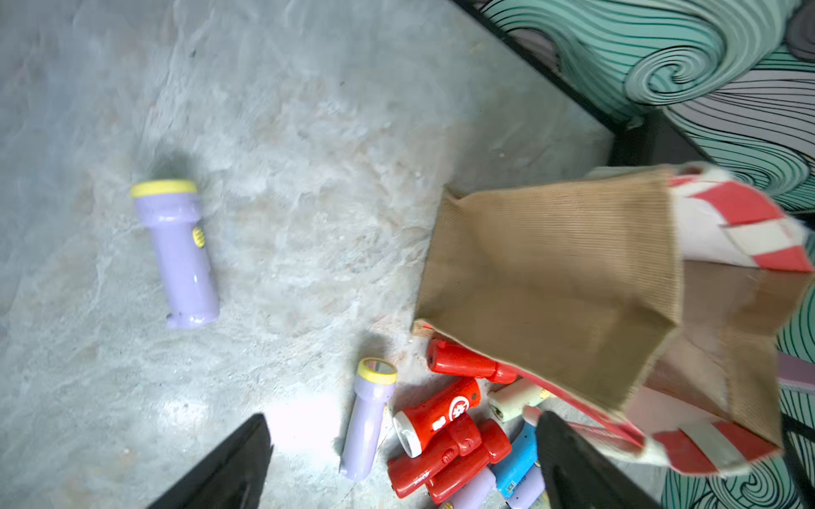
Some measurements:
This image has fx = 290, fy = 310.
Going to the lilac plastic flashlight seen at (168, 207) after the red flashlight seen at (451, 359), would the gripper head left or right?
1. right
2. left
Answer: 2
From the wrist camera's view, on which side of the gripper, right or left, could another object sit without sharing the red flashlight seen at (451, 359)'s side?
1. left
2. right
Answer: 1
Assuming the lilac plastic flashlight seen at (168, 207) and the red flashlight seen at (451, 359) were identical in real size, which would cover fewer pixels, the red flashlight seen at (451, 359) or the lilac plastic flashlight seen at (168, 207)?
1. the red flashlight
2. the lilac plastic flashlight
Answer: 1
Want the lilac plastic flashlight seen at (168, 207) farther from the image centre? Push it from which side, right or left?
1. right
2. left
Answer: 1
